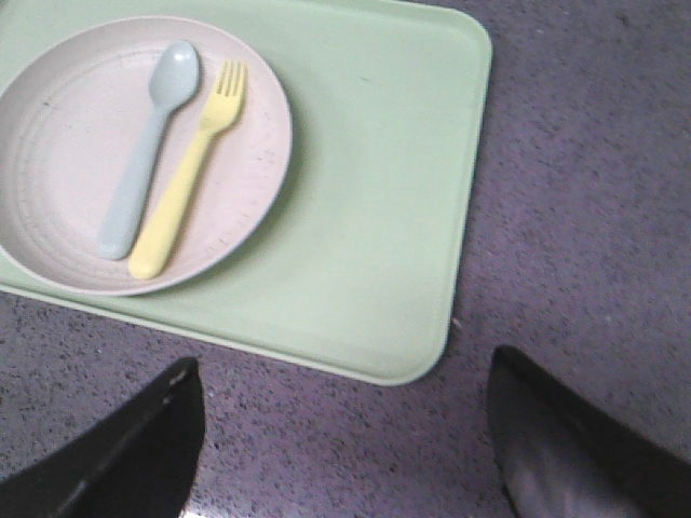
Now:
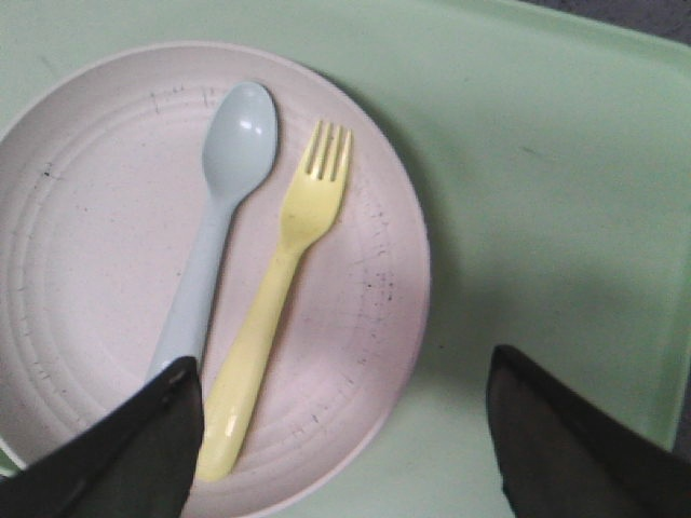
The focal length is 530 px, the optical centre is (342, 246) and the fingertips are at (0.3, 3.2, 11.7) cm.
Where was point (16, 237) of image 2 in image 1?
[22, 141]
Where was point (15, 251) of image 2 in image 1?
[21, 149]
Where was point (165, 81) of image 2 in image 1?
[128, 46]
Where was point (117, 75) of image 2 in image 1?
[96, 40]
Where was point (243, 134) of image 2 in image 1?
[176, 71]
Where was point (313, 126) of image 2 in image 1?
[222, 64]
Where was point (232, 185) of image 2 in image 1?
[167, 100]
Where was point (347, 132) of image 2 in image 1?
[244, 65]
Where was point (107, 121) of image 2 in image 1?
[88, 72]
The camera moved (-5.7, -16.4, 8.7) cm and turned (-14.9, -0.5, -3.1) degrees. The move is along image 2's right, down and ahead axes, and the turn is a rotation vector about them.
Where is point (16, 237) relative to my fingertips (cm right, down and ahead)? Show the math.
Match in image 1: (22, 141)
Lens distortion: small
Corrected for the turn = (22, 141) rotated by (14.9, 0.5, 3.1) degrees = (8, -32)
Disparity in y = -32 - 237 = -269 px
Pixels from centre = -32 - 246 = -278 px
Depth = (focal length · move down - pixels from centre · move ahead) / disparity = (530 · (-16.4) - (-278) · 8.7) / (-269) = (-8692 - (-2418.6)) / (-269) = -6273.4 / (-269) = 23.3 cm
Right of the camera ≈ -14.1 cm
Down from the camera ≈ -0.4 cm
From the fingertips = (right, down, depth) - fingertips = (-14.1, -0.4, 23.3) - (0.3, 3.2, 11.7) = (-14.4, -3.6, 11.6) cm
Between the fingers? no
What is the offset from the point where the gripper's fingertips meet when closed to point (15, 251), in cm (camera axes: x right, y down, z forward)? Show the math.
Match in image 1: (21, 149)
Lens distortion: small
Corrected for the turn = (21, 149) rotated by (14.9, 0.5, 3.1) degrees = (8, -23)
Disparity in y = -23 - 251 = -274 px
Pixels from centre = -23 - 246 = -269 px
Depth = (focal length · move down - pixels from centre · move ahead) / disparity = (530 · (-16.4) - (-269) · 8.7) / (-274) = (-8692 - (-2340.3)) / (-274) = -6351.7 / (-274) = 23.2 cm
Right of the camera ≈ -14.1 cm
Down from the camera ≈ 0.2 cm
From the fingertips = (right, down, depth) - fingertips = (-14.1, 0.2, 23.2) - (0.3, 3.2, 11.7) = (-14.4, -3.0, 11.5) cm
Between the fingers? no
